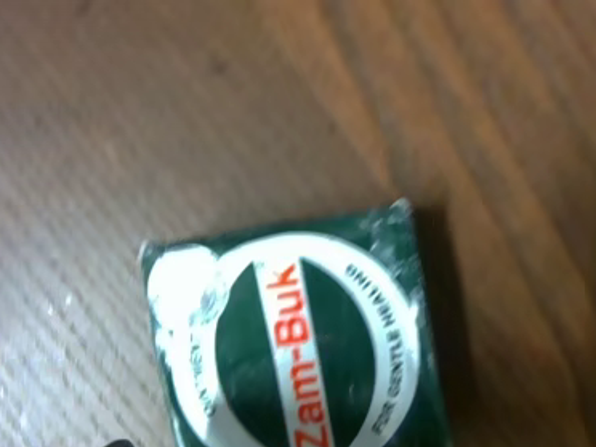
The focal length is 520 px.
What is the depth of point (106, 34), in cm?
13.7
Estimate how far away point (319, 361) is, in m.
0.118
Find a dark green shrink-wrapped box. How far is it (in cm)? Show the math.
Location: (289, 302)
Opposite edges: (165, 384), (430, 338)
Size in the image = √((430 - 165)² + (384 - 338)²) = 269 px
Physical size ≈ 6.0 cm
Depth = focal length × physical size / size in the image = 520 × 6.0 / 269 = 11.6 cm
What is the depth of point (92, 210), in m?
0.137
